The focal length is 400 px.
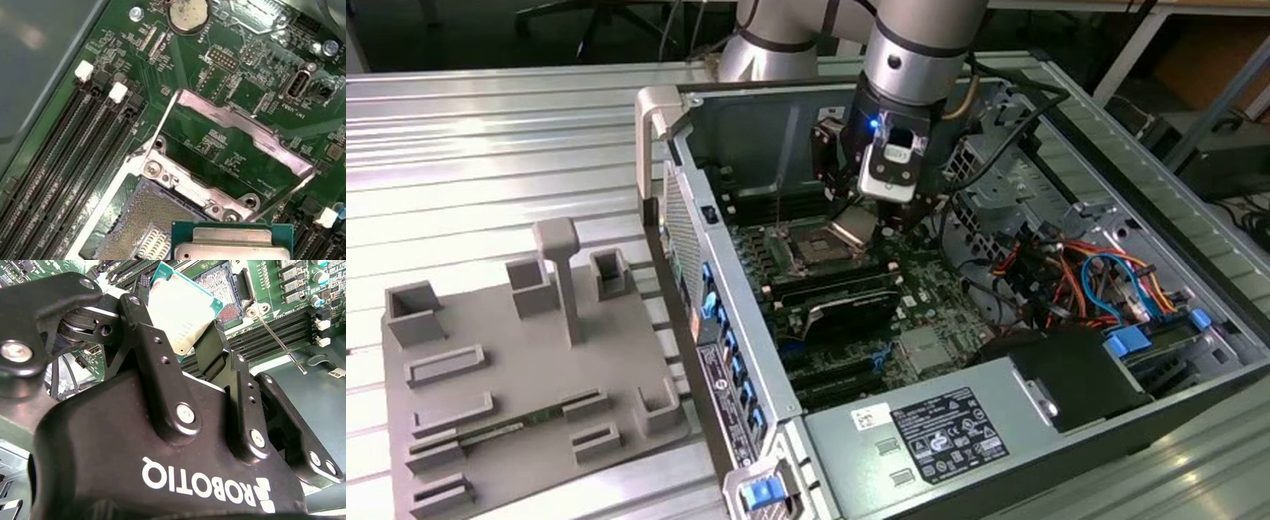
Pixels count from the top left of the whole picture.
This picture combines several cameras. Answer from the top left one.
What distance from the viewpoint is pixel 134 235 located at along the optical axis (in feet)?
0.689

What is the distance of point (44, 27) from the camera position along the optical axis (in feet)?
0.549

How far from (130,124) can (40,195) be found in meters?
0.063

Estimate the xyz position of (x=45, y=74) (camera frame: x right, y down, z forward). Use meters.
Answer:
(-0.064, -0.028, 0.198)

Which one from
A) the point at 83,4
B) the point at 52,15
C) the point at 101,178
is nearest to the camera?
the point at 52,15

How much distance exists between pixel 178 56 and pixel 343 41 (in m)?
0.079

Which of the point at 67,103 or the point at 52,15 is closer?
the point at 52,15

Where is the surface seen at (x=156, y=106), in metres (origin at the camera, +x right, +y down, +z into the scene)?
(-0.009, -0.013, 0.211)

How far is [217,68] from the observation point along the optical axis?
0.690 ft

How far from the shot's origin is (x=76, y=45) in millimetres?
210

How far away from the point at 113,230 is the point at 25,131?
0.071 m

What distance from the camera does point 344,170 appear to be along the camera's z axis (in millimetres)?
209

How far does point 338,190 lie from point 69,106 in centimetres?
14.4

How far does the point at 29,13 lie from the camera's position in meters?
0.150

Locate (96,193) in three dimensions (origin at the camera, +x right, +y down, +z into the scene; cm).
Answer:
(-4.1, 3.4, 21.2)

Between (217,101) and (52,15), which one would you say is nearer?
(52,15)

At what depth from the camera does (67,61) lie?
0.693ft

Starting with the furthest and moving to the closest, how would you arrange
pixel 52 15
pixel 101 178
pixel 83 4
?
1. pixel 101 178
2. pixel 83 4
3. pixel 52 15

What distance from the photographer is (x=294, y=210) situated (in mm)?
197

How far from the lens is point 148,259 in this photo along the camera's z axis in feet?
0.687

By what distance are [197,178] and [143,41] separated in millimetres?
77

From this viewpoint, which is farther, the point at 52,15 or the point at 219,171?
the point at 219,171

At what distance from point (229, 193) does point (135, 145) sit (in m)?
0.054
